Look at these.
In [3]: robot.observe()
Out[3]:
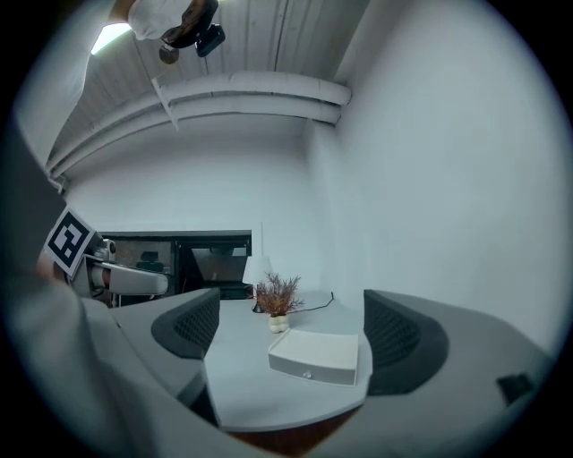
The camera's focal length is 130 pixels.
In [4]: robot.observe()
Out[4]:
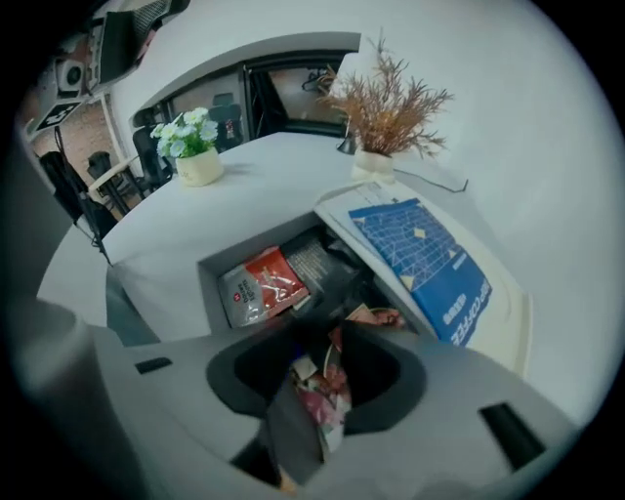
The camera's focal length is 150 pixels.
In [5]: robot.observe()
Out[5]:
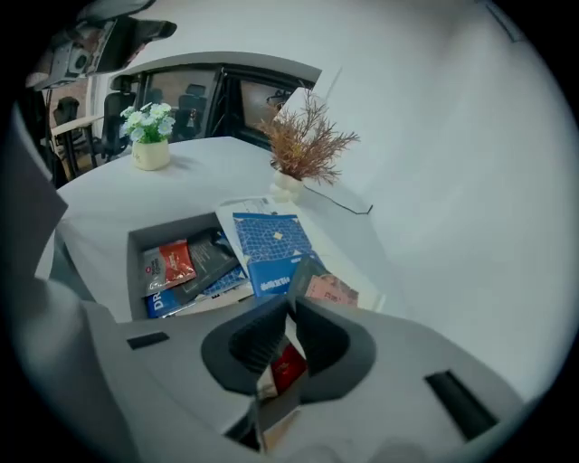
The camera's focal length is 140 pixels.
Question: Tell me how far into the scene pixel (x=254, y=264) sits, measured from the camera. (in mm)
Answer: Pixel (x=254, y=264) sits about 129 millimeters away.

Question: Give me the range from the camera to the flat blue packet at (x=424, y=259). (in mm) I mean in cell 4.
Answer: Depth: 93 millimeters.

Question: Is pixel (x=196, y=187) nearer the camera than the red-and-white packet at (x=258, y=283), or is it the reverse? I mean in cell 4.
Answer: Pretty sure it's the red-and-white packet at (x=258, y=283).

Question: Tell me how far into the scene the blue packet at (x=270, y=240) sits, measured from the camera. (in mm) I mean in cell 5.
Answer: Maybe 161 millimeters.

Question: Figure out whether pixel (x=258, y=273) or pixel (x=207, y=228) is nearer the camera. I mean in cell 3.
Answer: The nearer one is pixel (x=258, y=273).

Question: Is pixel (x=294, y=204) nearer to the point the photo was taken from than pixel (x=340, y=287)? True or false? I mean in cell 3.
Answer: False.

